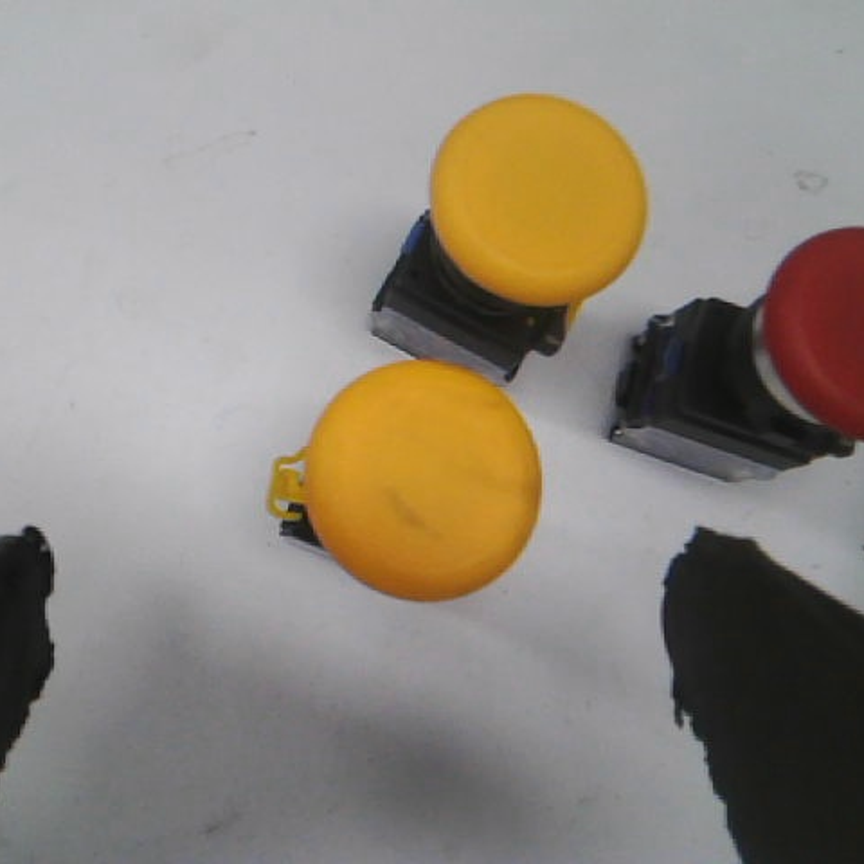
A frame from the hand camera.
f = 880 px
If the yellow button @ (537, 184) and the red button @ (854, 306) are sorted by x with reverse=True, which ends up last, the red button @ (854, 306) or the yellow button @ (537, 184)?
the yellow button
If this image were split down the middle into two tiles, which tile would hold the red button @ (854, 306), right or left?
right
